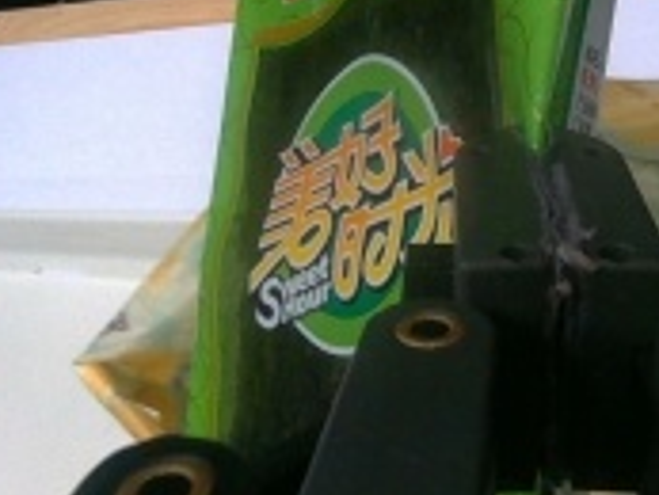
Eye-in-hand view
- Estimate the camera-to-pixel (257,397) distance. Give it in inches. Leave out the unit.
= 6.8
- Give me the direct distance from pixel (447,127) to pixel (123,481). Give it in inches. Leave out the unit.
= 3.2
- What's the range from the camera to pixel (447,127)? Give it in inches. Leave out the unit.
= 5.1
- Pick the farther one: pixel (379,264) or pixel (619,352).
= pixel (379,264)
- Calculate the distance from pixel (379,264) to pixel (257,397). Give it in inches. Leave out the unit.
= 2.0
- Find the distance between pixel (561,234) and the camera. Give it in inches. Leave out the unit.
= 3.3
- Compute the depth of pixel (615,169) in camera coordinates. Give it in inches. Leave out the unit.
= 3.6
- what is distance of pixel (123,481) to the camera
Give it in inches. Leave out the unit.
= 2.5
